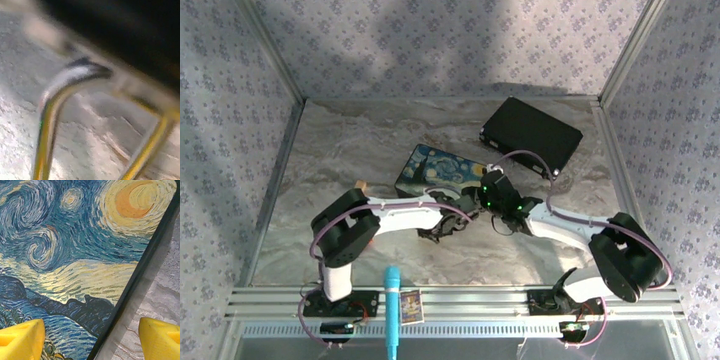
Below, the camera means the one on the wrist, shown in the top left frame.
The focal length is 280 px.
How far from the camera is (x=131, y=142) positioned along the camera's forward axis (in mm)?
97

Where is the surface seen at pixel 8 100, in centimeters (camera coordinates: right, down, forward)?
(-3.2, 0.4, 11.2)

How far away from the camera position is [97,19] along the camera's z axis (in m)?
0.090

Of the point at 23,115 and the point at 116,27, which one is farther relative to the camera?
the point at 23,115

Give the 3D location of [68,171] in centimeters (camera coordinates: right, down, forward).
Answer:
(-0.8, 3.1, 10.6)

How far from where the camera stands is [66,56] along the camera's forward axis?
103 mm

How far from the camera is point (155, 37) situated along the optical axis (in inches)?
3.31

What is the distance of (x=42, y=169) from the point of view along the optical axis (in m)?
0.108

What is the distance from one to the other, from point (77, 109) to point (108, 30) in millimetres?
32

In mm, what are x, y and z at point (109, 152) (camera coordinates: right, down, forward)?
(7, 23, 100)

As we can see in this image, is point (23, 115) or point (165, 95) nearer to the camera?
point (165, 95)

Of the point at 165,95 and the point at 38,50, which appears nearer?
the point at 165,95

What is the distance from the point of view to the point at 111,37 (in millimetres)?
89

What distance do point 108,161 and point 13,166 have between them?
4.0cm

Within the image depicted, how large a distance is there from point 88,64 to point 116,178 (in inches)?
1.66

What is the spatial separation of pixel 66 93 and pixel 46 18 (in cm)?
2.8

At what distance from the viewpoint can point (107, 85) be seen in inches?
3.82

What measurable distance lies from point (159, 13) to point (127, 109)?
0.034 m

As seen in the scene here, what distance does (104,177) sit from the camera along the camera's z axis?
10.2 cm

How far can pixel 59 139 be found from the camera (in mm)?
106
